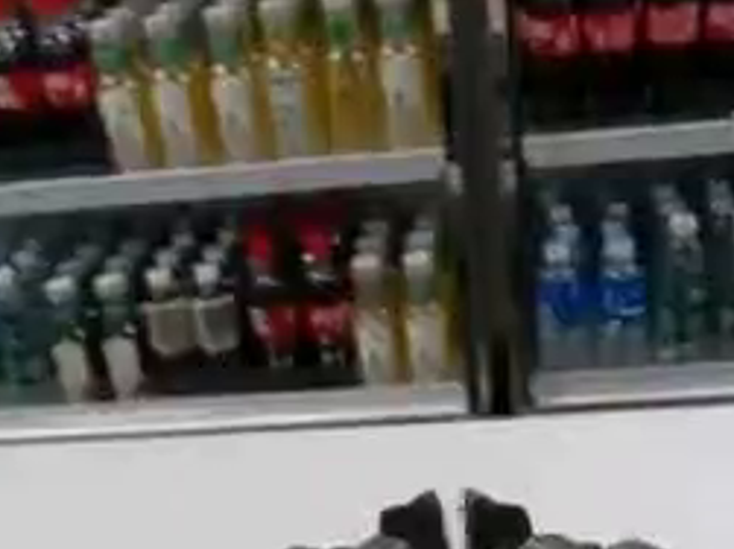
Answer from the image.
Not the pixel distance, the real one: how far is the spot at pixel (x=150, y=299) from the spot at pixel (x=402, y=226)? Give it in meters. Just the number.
0.37
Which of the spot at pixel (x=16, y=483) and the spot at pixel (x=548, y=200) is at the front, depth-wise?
spot at pixel (x=16, y=483)
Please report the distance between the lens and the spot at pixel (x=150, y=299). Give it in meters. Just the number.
1.35
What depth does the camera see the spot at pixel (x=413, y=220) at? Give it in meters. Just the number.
1.41
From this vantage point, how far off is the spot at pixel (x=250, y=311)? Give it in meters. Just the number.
1.32
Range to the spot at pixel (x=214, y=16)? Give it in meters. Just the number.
1.22
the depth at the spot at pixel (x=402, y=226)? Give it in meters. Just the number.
1.41
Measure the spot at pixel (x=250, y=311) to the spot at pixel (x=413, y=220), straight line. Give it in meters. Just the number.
0.27
